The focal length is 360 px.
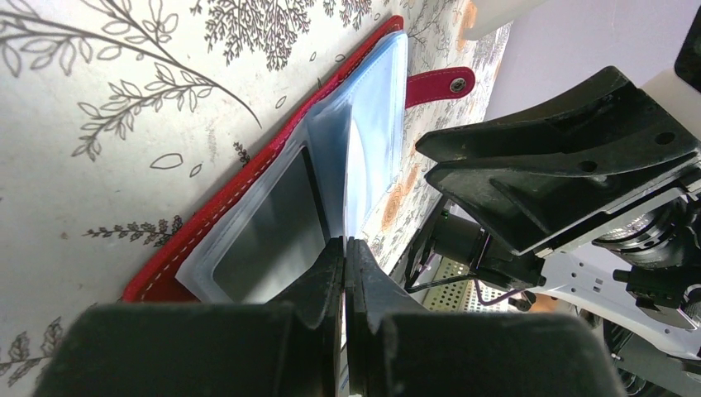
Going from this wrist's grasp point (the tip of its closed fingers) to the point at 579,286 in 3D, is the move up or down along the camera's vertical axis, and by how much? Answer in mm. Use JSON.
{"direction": "down", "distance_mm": 84}

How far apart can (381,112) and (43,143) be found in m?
0.14

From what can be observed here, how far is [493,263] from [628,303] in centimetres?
16.0

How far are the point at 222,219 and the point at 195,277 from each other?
0.02 metres

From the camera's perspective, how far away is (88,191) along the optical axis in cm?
7.0

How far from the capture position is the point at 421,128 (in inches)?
11.45

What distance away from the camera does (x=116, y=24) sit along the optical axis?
6.4 centimetres

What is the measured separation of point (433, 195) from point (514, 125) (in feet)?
0.85

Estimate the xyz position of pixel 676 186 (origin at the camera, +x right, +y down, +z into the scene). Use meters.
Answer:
(0.162, -0.008, 0.175)

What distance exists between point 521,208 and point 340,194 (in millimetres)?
105

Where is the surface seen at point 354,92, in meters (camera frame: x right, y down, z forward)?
(0.001, -0.044, 0.141)

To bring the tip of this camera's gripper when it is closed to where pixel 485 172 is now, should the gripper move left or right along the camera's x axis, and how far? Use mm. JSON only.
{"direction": "right", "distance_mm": 73}

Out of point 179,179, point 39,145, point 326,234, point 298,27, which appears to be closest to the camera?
point 39,145

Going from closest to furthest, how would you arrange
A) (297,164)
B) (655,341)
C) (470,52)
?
(297,164), (470,52), (655,341)

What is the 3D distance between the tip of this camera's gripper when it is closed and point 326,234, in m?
0.03

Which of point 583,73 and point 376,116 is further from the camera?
point 583,73

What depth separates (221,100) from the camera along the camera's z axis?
3.65 inches

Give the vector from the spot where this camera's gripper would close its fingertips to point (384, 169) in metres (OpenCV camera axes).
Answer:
(0.021, -0.038, 0.054)

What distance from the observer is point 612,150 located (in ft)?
0.57

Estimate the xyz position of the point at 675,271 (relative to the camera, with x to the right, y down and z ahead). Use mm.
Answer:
(237, 51, 258)

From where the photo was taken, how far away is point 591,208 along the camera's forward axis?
18.8cm

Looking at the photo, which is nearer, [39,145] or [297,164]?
[39,145]

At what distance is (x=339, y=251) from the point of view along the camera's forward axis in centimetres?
12.3

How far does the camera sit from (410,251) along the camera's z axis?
0.44 m

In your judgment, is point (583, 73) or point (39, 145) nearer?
point (39, 145)

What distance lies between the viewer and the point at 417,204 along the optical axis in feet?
1.26

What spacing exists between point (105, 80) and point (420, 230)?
0.43 meters
